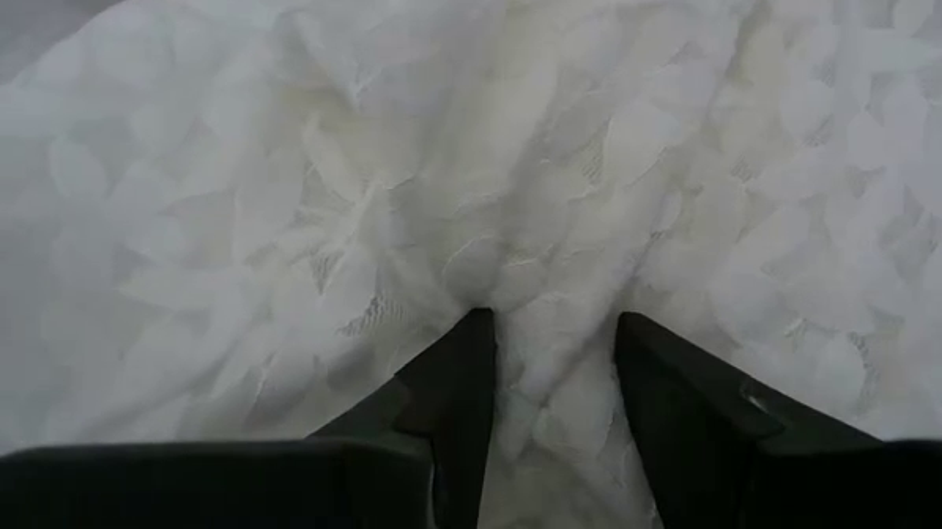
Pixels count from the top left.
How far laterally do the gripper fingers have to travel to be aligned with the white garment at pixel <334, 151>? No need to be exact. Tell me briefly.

5 cm to the left, more or less.

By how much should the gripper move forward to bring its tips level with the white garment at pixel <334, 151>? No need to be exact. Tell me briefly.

The white garment at pixel <334, 151> is 2 cm ahead.

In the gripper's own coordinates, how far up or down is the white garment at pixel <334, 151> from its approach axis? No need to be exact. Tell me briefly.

Go 4 cm up.

